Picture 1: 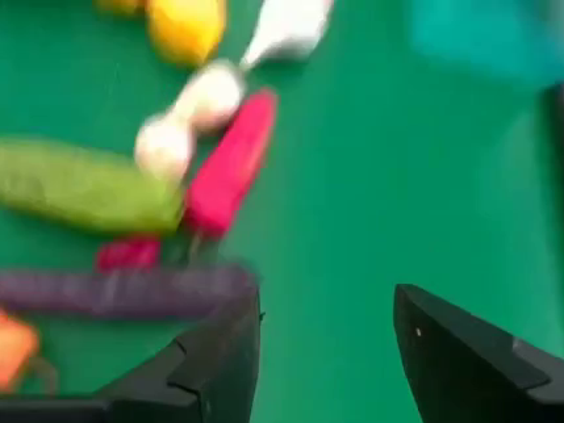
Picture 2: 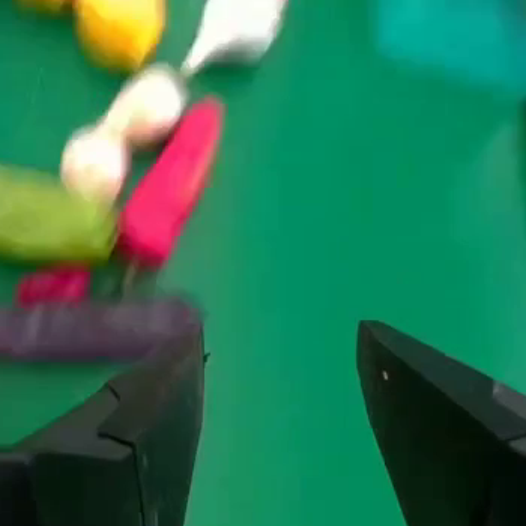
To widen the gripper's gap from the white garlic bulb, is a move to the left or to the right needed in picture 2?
Right.
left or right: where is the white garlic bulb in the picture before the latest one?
Left.
